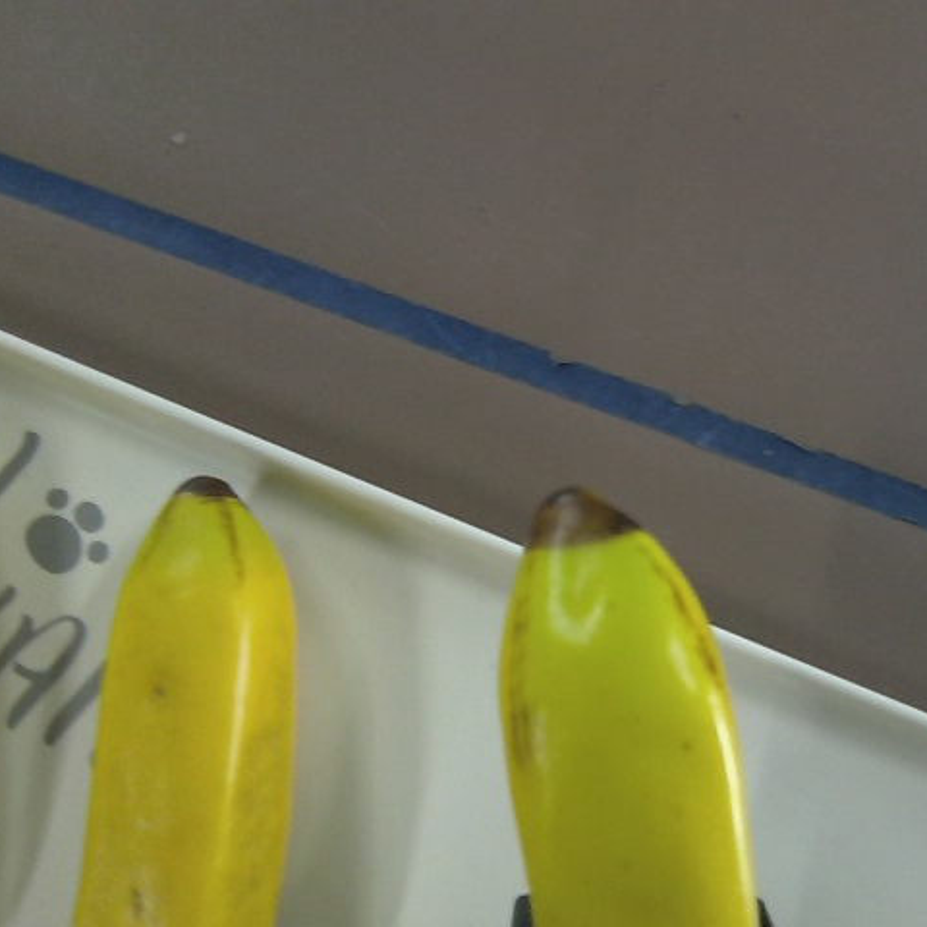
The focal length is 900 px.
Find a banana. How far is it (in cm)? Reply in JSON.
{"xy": [194, 763], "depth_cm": 17.1}
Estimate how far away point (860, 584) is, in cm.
22.0
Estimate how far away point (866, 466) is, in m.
0.224
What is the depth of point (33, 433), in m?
0.216
